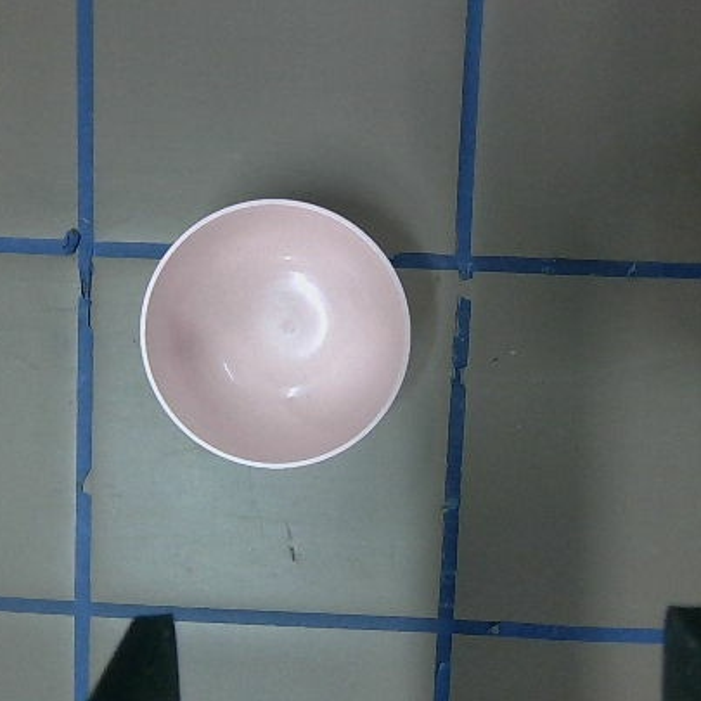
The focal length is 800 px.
**Would the jaws have to travel up or down in the wrist-cam image to be aimed directly at the pink bowl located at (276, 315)? Answer in a sentence.**
For pointing at the pink bowl, the required shift in the wrist image is up.

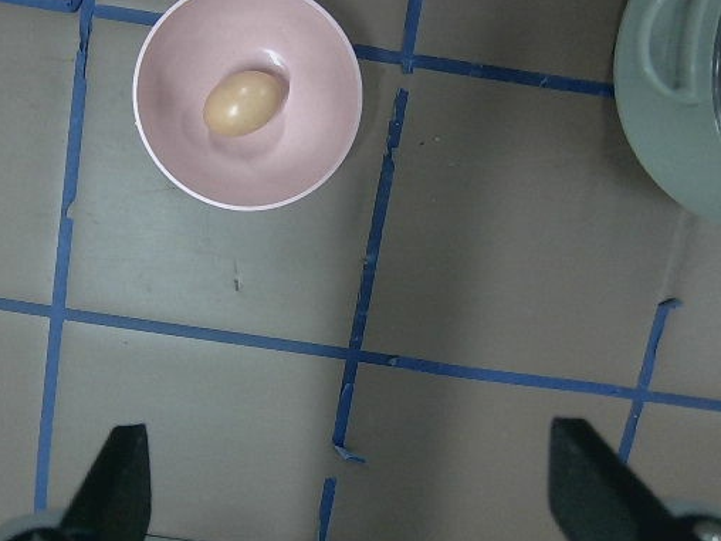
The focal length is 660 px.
**Would the jaws have to travel up or down in the wrist-cam image to be aimed directly at the pink bowl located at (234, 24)? Answer in a sentence.**
For pointing at the pink bowl, the required shift in the wrist image is up.

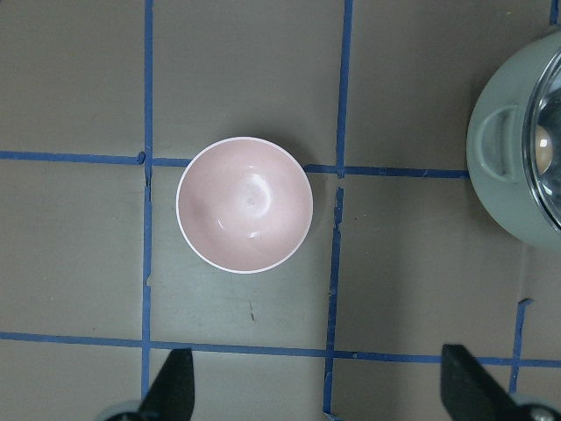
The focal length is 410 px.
**Would the jaws have to travel up or down in the wrist-cam image to be aimed directly at the lid? Answer in a sentence.**
For pointing at the lid, the required shift in the wrist image is up.

